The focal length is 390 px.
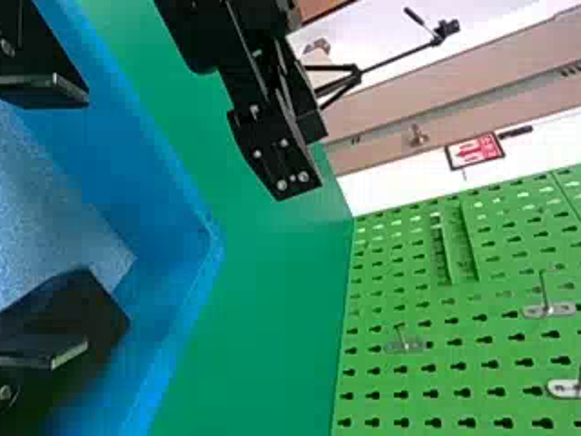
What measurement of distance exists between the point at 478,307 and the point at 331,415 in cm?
34.5

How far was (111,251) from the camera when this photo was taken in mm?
329

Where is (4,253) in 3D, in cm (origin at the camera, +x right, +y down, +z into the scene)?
(-19.0, 2.4, 24.7)

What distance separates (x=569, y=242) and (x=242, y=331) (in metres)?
0.688

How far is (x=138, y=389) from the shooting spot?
0.226 m

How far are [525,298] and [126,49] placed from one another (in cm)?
77.4

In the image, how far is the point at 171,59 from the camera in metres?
0.509

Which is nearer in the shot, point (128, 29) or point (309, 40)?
point (128, 29)

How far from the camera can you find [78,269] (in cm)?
29.3

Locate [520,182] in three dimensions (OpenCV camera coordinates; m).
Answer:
(0.570, -0.088, 1.009)

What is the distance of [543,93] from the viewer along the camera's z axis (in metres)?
1.541

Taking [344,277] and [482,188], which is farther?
[482,188]

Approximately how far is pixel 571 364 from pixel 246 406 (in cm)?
51.0

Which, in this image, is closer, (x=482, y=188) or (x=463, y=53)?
(x=482, y=188)

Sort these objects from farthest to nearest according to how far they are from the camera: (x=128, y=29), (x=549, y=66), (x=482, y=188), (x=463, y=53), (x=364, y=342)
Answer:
(x=463, y=53) → (x=549, y=66) → (x=482, y=188) → (x=364, y=342) → (x=128, y=29)

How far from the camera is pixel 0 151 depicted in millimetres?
260

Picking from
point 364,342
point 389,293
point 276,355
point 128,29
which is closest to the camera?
point 128,29

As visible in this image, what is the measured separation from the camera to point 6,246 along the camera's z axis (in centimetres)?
24.9

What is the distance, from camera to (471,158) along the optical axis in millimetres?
1388

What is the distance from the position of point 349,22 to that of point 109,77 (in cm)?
243.0

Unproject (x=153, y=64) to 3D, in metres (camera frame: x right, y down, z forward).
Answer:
(-0.168, -0.188, 0.469)

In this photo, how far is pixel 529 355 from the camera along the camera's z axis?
0.664m

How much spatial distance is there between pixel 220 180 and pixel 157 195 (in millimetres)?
246
